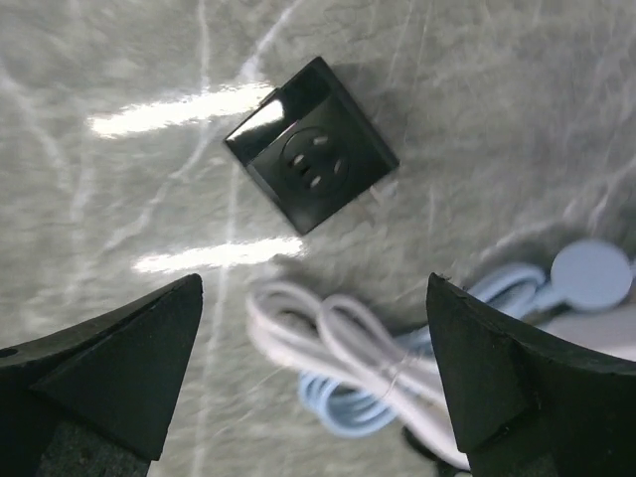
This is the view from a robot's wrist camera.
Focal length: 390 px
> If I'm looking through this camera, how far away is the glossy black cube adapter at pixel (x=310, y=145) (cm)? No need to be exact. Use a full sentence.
The glossy black cube adapter at pixel (x=310, y=145) has a depth from the camera of 17 centimeters.
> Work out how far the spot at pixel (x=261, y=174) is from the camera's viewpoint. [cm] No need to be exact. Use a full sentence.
From where the picture was taken, the spot at pixel (x=261, y=174) is about 18 centimeters away.
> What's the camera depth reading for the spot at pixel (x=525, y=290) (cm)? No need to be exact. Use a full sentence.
The camera depth at the spot at pixel (x=525, y=290) is 22 centimeters.
